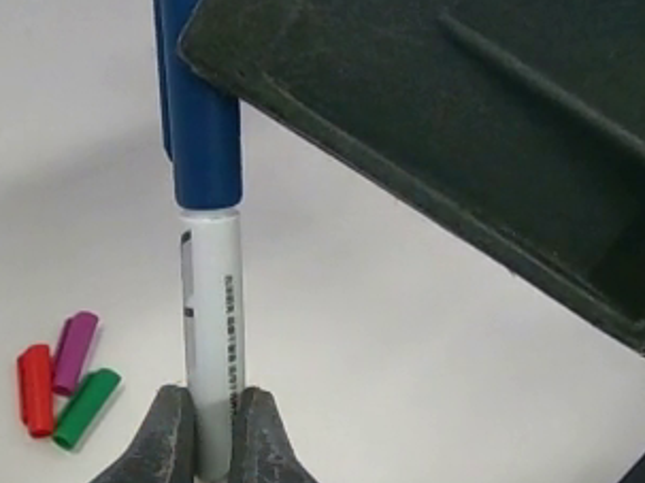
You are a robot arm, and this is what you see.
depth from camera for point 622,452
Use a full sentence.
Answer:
The range from the camera to point 622,452 is 0.535 metres.
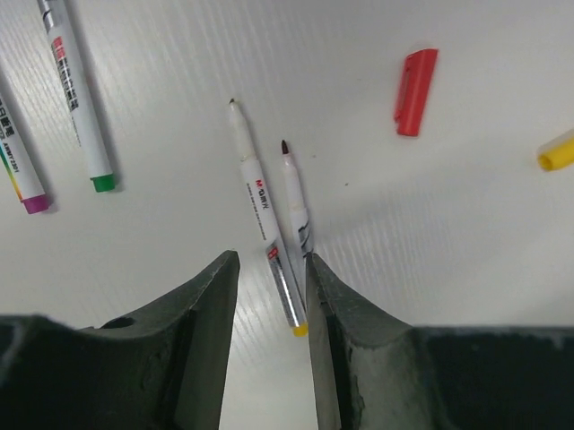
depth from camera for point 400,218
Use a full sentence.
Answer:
The range from the camera to point 400,218 is 0.194 metres.
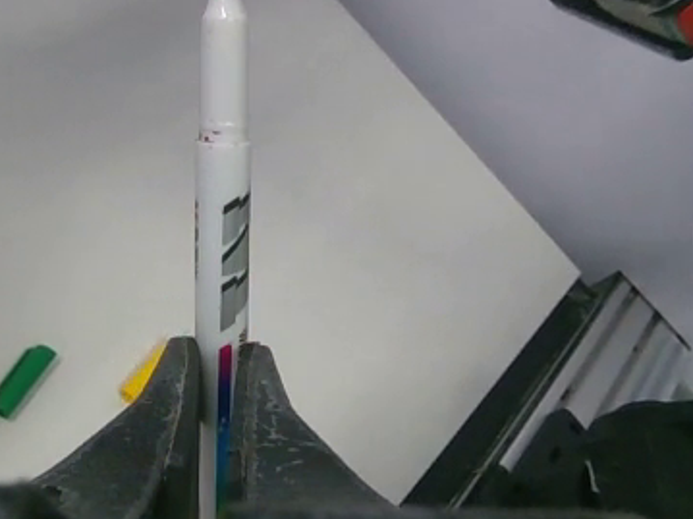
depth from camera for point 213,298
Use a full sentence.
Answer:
The range from the camera to point 213,298 is 0.134 metres.
